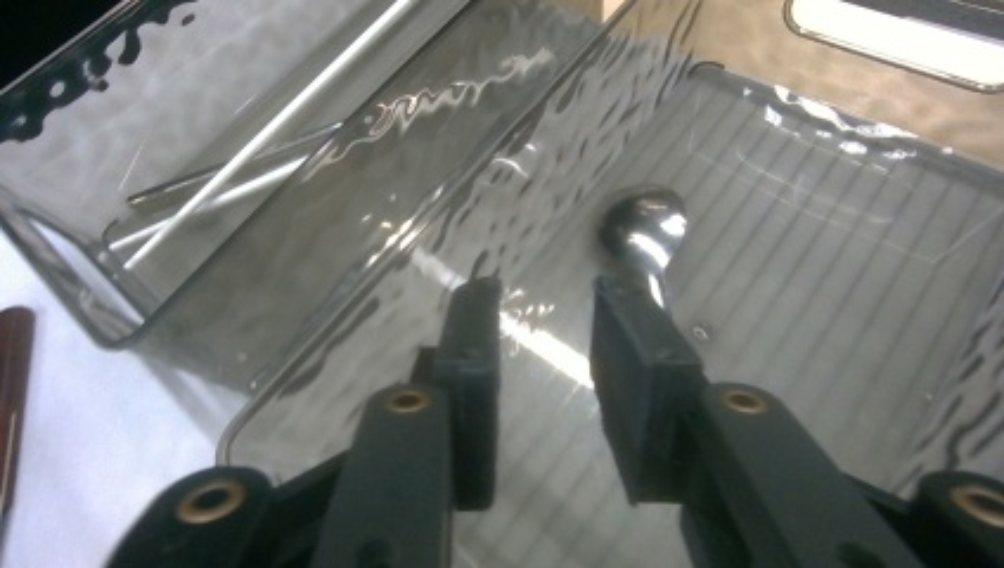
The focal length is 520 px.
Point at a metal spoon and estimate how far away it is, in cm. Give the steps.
Location: (642, 228)
Edge pixels: (629, 266), (684, 213)
Span in the image = √((684 - 629)² + (266 - 213)²) = 76 px
True span ≈ 3.1 cm
Distance = focal length × true span / span in the image = 520 × 3.1 / 76 = 21.2 cm
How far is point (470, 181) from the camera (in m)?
0.156
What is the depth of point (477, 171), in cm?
15.6
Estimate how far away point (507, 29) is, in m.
0.210
